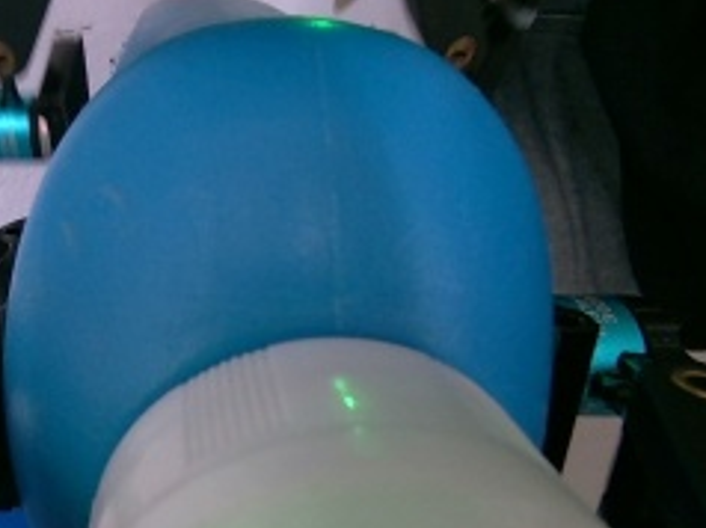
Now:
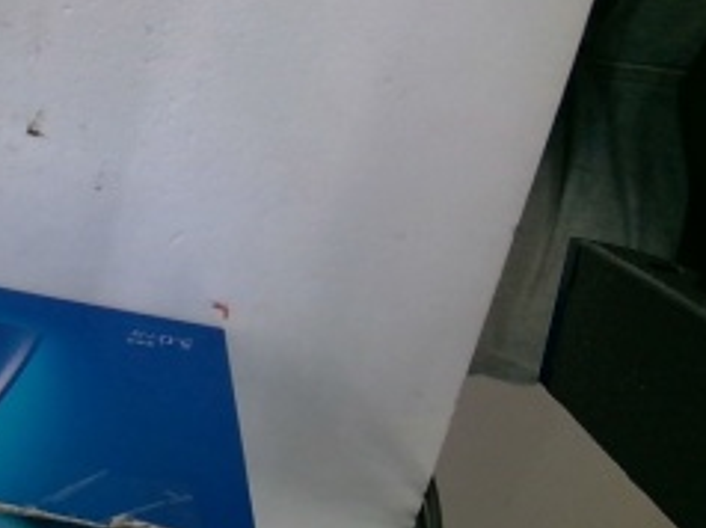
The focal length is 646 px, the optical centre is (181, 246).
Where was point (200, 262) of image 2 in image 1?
hidden
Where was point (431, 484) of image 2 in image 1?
hidden
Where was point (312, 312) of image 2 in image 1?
hidden
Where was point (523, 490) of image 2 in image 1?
hidden
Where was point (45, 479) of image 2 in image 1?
out of view
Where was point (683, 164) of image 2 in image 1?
[608, 115]
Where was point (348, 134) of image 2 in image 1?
hidden
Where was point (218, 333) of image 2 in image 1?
hidden
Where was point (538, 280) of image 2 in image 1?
hidden
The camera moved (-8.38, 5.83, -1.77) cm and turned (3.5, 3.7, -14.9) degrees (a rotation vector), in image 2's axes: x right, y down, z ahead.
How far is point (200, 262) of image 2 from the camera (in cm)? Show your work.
Same point in image 1: hidden, so can't triangulate
Depth by eye ≈ 34.4 cm
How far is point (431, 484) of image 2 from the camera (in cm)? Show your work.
Same point in image 1: hidden, so can't triangulate
Depth by eye ≈ 38.8 cm
